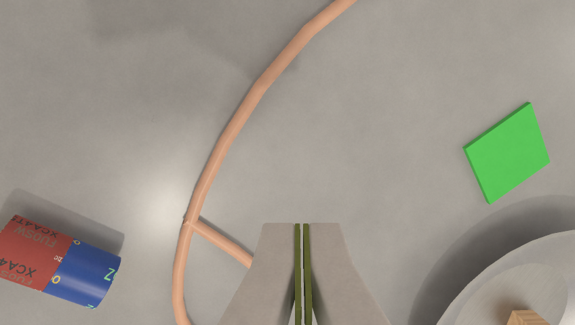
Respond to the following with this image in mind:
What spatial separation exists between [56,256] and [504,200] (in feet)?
0.839

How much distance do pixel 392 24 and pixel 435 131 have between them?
0.218 ft

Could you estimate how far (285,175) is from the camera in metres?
0.207

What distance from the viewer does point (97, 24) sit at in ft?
0.530

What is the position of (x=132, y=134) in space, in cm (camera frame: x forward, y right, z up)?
(18.0, -7.2, 1.3)

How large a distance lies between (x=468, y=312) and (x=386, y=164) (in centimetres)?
13.8

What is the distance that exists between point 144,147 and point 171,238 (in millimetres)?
51

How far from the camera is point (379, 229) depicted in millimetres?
234

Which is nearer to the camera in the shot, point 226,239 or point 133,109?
point 133,109

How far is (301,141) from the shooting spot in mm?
202

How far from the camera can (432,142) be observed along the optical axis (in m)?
0.222

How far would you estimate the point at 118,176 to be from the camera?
0.185 metres

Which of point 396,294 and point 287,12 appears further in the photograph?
point 396,294

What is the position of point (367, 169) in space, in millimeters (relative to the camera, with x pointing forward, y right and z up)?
(218, 45, -4)

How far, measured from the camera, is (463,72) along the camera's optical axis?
0.211 meters

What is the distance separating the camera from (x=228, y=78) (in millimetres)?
182

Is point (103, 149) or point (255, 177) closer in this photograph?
point (103, 149)
